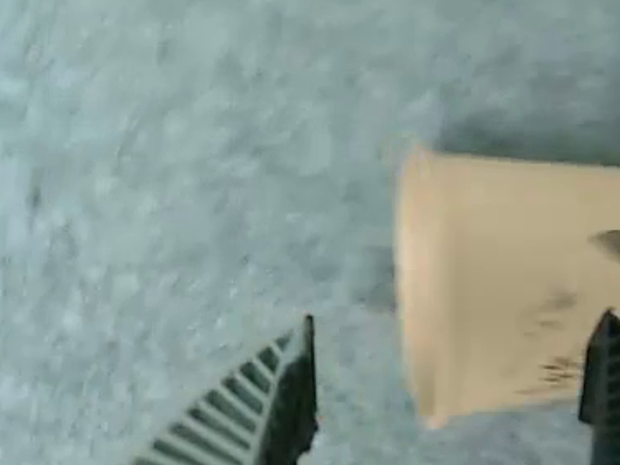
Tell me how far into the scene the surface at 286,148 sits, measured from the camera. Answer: 0.200 meters.
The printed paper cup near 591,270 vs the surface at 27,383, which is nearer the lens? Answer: The printed paper cup near 591,270.
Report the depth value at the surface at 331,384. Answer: 0.207 meters.
